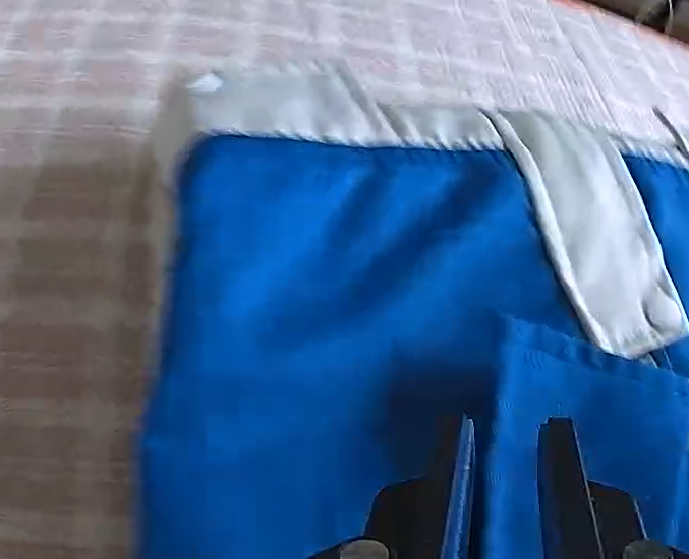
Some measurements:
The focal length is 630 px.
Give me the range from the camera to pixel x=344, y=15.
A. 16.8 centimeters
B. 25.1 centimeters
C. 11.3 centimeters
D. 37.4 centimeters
D
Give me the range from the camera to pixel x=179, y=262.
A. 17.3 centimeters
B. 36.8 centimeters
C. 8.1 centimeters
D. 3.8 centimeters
A
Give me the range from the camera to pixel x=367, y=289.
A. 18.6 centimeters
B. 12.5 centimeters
A
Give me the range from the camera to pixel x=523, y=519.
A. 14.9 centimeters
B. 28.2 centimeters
A
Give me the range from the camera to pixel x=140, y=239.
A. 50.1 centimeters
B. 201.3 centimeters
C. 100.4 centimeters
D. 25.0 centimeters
D
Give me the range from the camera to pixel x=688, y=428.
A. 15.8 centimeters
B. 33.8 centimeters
A
